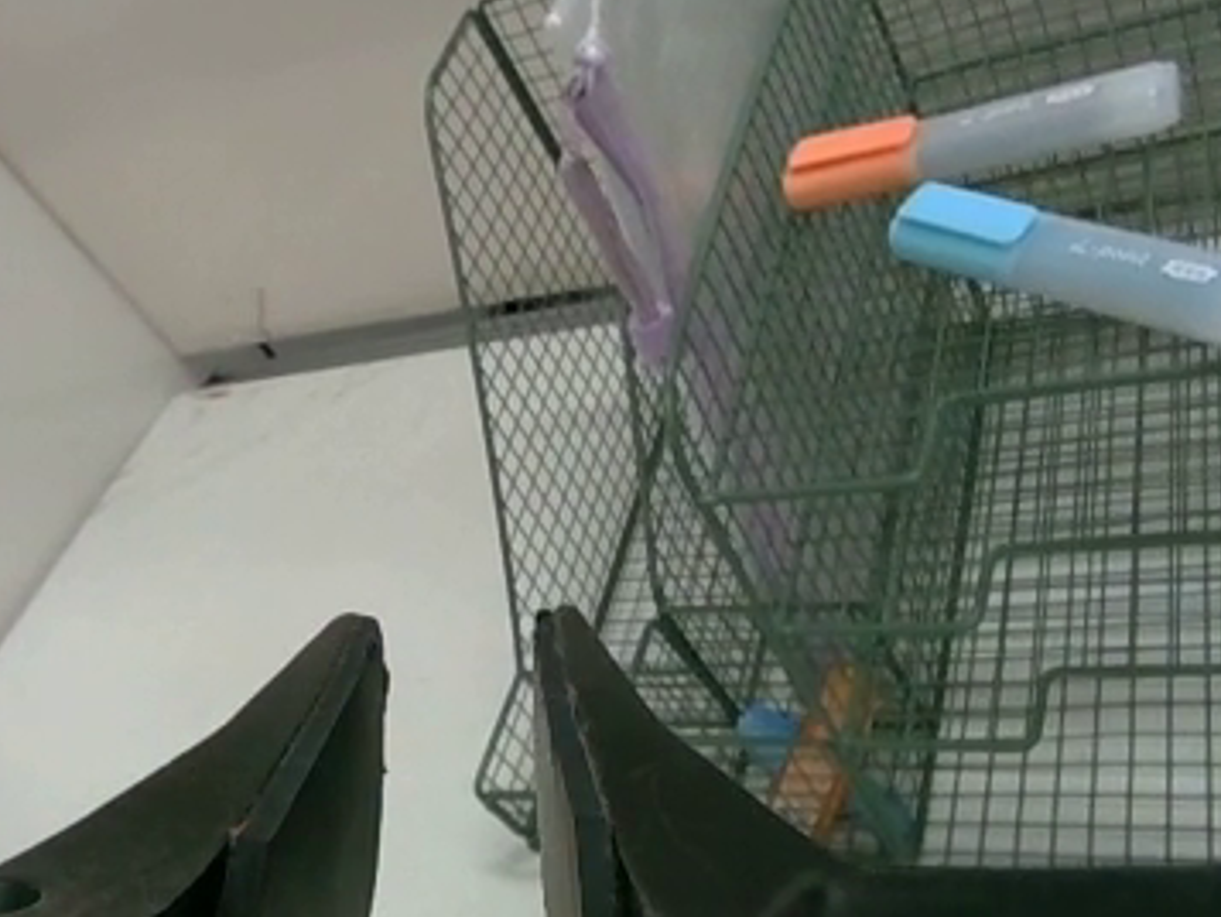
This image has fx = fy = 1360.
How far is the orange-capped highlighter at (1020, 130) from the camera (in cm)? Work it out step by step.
True span ~ 11.4 cm
Opposite edges: (785, 181), (1183, 96)
Span in pixels = sqrt((1183 - 785)**2 + (181 - 96)**2) = 407 px
Depth = focal length * true span / span in pixels = 1360 * 11.4 / 407 = 38.1 cm
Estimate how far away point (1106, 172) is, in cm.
64.3
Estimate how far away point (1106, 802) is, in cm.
48.5
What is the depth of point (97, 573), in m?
0.96
